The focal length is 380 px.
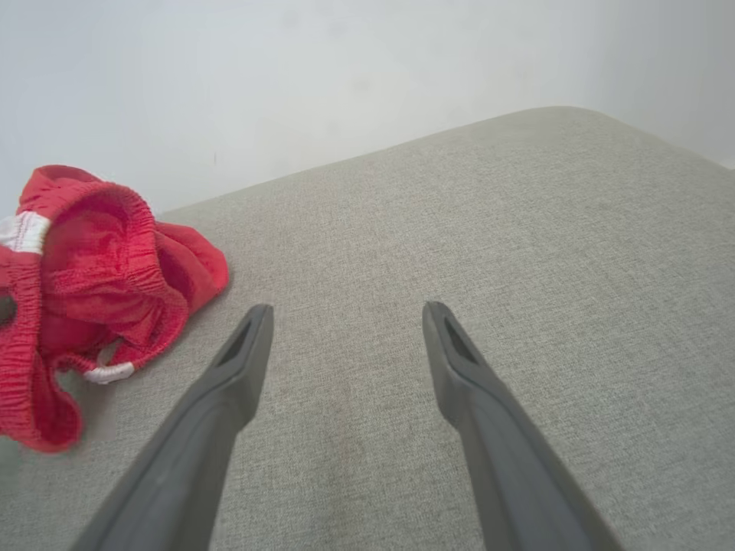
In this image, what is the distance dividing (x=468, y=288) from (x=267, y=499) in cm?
15.4

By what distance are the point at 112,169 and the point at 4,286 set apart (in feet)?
1.51

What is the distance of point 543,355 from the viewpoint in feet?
0.60

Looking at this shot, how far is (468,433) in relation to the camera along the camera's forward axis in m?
0.07

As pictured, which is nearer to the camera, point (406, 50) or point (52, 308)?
point (52, 308)

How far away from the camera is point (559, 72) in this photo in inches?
22.15

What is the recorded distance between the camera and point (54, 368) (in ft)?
0.63

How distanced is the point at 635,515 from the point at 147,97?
647mm

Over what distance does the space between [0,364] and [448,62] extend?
581 mm

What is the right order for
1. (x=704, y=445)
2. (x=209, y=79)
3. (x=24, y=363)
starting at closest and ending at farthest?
(x=704, y=445) → (x=24, y=363) → (x=209, y=79)

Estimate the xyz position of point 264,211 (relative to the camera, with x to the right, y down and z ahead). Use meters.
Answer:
(-0.097, -0.060, 0.357)

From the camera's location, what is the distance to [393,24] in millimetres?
509

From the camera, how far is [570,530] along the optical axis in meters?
0.05

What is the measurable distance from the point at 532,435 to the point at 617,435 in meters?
0.12

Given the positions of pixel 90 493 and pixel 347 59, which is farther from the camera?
pixel 347 59

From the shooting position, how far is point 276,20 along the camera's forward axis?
490 millimetres

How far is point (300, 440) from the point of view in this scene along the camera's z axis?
172 mm

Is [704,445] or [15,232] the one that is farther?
[15,232]

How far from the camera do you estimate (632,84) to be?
58.2cm

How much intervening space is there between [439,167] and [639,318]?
8.57 inches

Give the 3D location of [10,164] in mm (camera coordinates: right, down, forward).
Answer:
(-522, -164, 530)

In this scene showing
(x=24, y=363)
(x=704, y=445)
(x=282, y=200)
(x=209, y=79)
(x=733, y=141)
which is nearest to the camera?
(x=704, y=445)

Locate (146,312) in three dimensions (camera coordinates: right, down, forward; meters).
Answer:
(-0.130, 0.022, 0.215)
